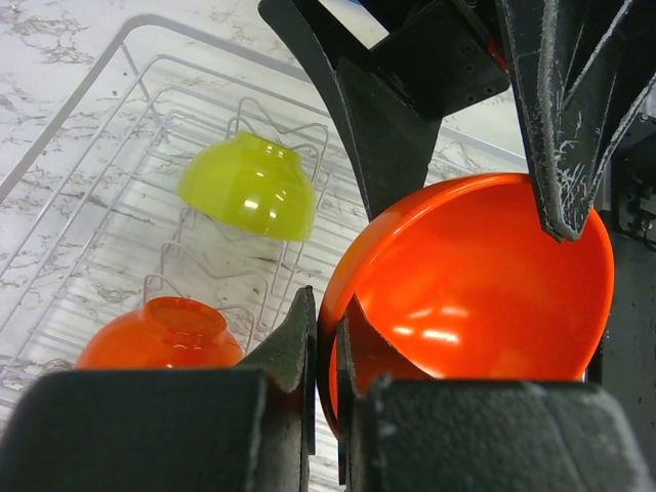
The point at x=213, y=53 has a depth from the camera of 457 millimeters.
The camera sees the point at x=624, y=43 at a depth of 126 millimeters.
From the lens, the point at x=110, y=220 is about 366 millimeters away.
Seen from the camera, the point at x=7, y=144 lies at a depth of 374 millimeters.
